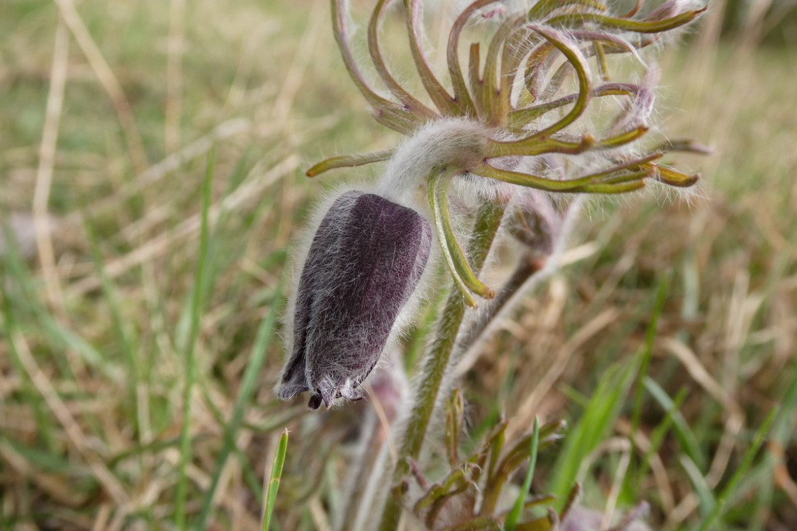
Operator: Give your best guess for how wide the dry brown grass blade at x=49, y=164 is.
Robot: I'd put it at 0.3 centimeters.
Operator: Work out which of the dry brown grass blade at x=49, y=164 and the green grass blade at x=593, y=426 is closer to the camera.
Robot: the green grass blade
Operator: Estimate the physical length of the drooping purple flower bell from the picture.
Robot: Around 2.7 centimeters long.
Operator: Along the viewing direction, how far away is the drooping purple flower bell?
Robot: Depth: 11.0 centimeters.
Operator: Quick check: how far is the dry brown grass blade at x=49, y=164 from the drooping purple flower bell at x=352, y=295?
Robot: Approximately 13.3 centimeters.
